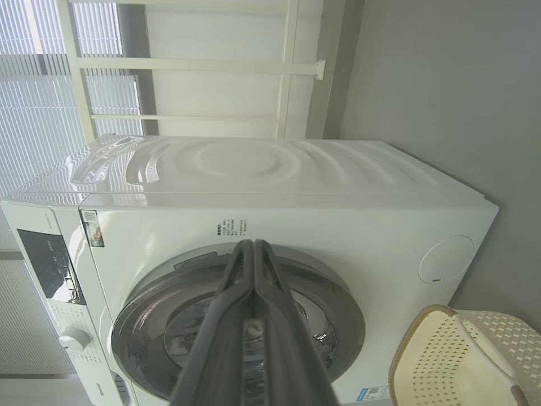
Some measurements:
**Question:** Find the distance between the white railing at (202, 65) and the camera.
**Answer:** 1206 mm.

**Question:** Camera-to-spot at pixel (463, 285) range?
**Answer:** 587 mm.

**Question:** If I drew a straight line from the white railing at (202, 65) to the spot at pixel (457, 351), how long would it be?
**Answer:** 1285 mm.

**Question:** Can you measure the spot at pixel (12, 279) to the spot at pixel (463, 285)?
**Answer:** 2322 mm.

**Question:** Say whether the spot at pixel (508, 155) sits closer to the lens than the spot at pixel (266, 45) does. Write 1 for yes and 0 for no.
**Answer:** 1

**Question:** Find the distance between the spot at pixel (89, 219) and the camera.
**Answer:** 389 mm.

